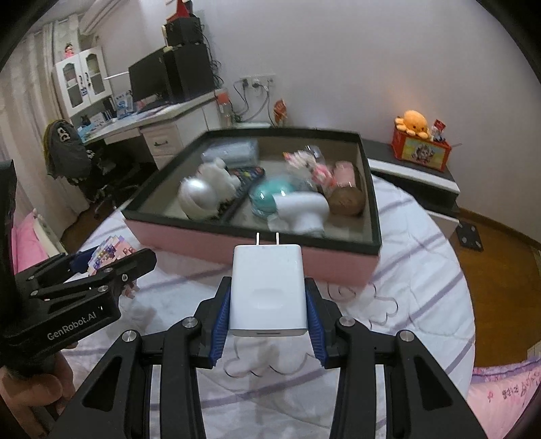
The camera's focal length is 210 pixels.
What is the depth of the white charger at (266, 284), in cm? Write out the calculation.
Real size ≈ 3.8 cm
Edges: (231, 284), (304, 284)
Size in pixels = 304 − 231 = 73 px
Distance = focal length × real size ÷ size in pixels = 210 × 3.8 ÷ 73 = 10.9 cm
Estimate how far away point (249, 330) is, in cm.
9.2
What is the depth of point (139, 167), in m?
2.06
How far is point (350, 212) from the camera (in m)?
0.23
